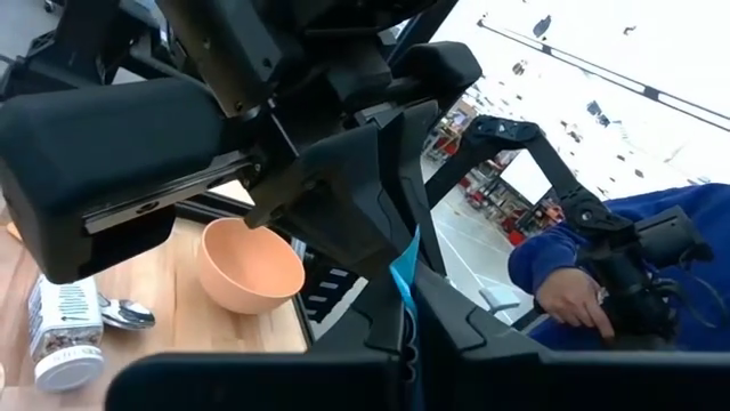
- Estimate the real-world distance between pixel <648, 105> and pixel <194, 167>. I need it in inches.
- 162.4 in
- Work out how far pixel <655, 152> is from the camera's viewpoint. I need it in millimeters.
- 3185 mm
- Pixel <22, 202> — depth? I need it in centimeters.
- 7.2 cm
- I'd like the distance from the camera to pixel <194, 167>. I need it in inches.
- 3.5 in
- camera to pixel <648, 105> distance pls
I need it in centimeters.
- 322.8 cm
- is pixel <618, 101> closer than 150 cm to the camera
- no
